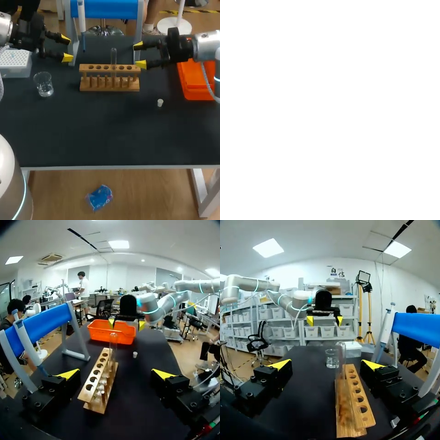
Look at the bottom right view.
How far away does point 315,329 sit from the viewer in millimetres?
1916

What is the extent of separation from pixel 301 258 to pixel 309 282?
2.683 ft

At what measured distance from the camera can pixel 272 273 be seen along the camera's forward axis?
2167 millimetres

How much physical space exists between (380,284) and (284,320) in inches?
109.67

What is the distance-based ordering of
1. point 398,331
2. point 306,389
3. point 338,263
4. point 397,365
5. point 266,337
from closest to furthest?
point 398,331
point 306,389
point 397,365
point 266,337
point 338,263

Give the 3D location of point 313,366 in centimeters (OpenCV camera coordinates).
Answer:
(-8.5, 18.8, 47.0)

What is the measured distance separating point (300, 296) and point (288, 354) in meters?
0.387

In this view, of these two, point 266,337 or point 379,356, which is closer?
point 379,356

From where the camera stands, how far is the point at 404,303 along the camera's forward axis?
2.342 m

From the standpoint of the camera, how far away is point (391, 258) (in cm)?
176.0

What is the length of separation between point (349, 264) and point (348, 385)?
109.81 inches

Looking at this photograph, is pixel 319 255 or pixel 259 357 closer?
pixel 259 357

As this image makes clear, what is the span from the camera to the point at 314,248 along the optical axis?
169.7 centimetres

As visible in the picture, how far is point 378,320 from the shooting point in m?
2.379

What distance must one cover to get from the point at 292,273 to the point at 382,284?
8.432 feet

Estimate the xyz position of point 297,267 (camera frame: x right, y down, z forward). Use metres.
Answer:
(-0.885, -1.731, 2.167)

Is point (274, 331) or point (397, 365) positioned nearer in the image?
point (397, 365)

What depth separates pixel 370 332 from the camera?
199.2 cm

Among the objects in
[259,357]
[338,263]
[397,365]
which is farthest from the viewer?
[338,263]

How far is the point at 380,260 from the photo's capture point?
2024 millimetres

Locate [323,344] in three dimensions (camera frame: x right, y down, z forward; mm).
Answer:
(-149, 337, 2173)

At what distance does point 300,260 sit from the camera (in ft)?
6.993

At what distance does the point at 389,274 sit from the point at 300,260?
8.900 ft
